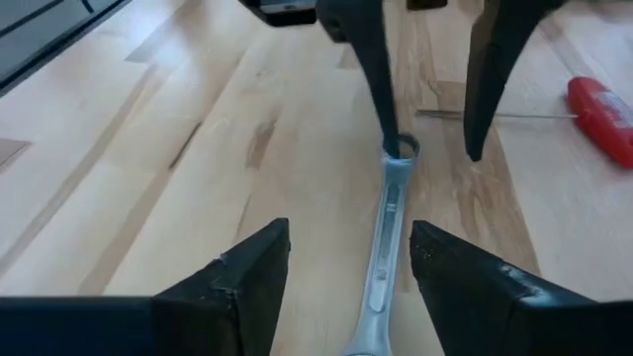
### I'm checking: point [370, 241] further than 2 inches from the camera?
yes

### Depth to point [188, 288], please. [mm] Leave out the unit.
62

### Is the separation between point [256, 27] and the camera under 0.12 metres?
no

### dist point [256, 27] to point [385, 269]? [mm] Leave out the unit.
239

